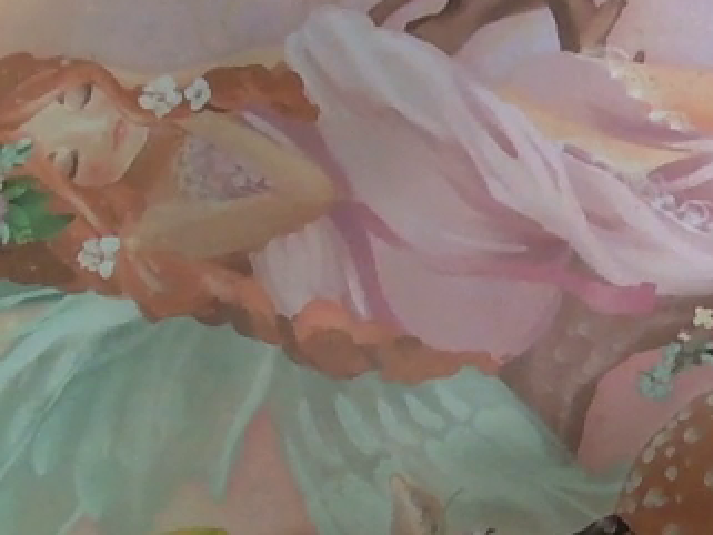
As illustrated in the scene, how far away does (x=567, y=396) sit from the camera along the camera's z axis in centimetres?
9.2

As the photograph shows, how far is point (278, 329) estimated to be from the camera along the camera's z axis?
10.4cm

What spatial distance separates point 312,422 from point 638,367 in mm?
37

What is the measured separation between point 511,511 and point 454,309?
0.92 inches

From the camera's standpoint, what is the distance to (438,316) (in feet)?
0.33

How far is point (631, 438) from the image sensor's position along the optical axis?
0.293ft

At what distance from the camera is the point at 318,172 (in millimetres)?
107

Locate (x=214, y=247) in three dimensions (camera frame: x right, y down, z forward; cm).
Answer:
(-1.7, -0.2, 10.9)

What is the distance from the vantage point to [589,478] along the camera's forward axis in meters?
0.09

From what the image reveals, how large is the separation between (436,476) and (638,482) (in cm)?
2.2

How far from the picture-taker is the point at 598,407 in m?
0.09

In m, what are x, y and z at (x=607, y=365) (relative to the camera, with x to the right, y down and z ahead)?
(0.027, 0.011, 0.092)

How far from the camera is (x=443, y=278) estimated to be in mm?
101

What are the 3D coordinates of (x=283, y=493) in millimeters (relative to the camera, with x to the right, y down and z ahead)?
(-8, 25, 98)

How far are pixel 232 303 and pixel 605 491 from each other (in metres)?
0.05

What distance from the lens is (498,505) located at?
91 millimetres
